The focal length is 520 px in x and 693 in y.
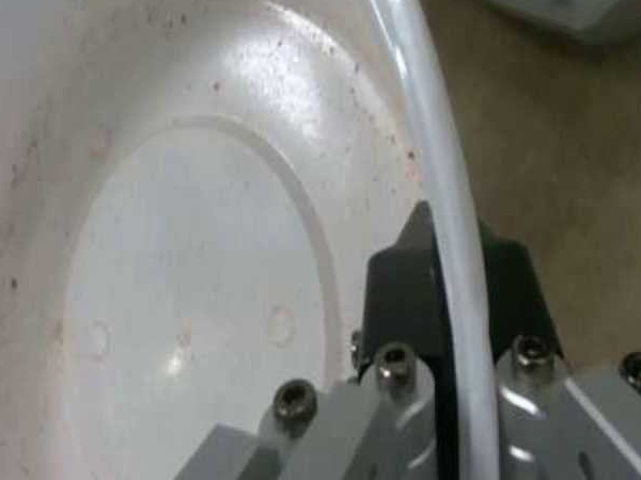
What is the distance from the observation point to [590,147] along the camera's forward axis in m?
0.678

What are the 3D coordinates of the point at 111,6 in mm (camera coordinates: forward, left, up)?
(217, 82, 70)

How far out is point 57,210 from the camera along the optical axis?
0.781ft

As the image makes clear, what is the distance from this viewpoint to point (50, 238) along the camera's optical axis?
0.239 meters

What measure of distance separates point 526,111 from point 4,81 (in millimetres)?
669

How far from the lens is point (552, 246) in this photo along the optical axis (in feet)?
2.343

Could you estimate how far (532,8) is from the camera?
1.882ft

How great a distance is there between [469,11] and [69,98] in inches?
26.53

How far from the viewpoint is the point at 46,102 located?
0.232 m

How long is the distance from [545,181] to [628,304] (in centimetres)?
16.8

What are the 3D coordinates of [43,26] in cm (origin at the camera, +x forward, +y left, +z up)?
(21.9, 10.9, 6.4)

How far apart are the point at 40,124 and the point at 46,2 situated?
0.131 feet

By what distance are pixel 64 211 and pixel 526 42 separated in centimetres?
67.1

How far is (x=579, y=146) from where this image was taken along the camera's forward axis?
686 millimetres

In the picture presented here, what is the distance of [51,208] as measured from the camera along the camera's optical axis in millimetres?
238

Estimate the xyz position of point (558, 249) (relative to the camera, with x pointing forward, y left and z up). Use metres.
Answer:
(0.711, -0.341, -0.011)

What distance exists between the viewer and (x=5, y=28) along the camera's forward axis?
21.5cm

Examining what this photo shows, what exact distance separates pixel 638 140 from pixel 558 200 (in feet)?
0.401
